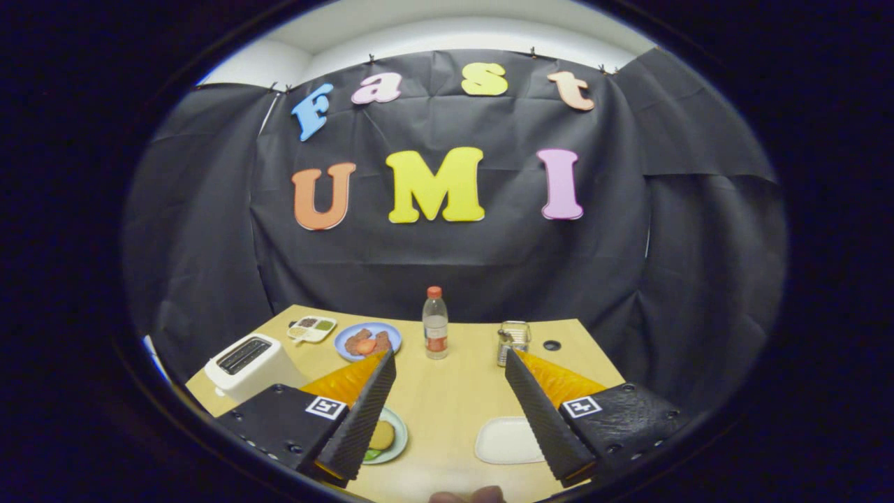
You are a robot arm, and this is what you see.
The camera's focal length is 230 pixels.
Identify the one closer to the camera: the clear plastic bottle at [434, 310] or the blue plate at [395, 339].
The clear plastic bottle.
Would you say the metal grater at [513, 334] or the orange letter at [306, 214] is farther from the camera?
The orange letter.
